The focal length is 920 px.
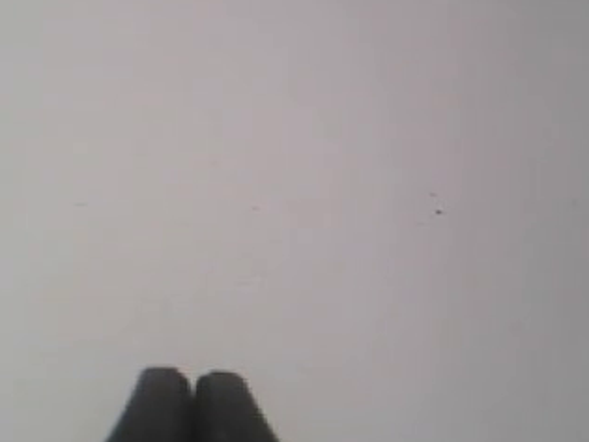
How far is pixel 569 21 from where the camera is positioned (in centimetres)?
55.4

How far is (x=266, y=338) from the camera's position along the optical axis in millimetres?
340

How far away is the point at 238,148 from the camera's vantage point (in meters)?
0.433

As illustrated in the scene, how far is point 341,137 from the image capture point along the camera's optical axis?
1.465 feet

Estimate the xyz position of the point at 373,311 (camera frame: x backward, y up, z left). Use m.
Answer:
(-0.355, -0.034, -0.029)

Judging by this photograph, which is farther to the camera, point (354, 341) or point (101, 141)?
point (101, 141)

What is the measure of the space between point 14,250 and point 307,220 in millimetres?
124

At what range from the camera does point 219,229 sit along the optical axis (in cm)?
38.6

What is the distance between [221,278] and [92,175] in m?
0.090

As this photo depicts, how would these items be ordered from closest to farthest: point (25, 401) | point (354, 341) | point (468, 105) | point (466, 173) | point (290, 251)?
point (25, 401) < point (354, 341) < point (290, 251) < point (466, 173) < point (468, 105)

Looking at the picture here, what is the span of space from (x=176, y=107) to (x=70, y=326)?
158 mm

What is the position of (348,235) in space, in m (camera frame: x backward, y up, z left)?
(-0.389, -0.006, -0.022)

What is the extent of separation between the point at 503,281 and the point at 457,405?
69 mm

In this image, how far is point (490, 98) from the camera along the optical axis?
1.579 ft

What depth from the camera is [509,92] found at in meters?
0.487

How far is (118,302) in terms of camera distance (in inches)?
13.73

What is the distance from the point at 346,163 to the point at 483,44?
0.145m

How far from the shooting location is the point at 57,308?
1.126ft

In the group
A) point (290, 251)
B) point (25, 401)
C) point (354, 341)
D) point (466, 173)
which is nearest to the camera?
point (25, 401)

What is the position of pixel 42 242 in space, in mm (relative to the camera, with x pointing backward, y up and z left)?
(-372, -9, 104)

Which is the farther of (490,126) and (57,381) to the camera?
(490,126)

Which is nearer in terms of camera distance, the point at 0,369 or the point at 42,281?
the point at 0,369
